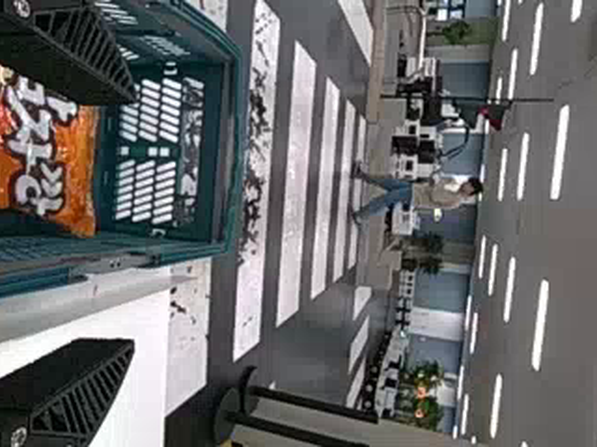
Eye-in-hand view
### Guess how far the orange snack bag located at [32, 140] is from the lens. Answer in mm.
293 millimeters.

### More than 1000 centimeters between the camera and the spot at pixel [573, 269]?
No.

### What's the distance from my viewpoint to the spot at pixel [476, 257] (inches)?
519.6 inches.

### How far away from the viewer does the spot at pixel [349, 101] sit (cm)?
498.7 centimeters.

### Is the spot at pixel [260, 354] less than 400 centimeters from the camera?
Yes.

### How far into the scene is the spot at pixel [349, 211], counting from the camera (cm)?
562.5 centimeters.

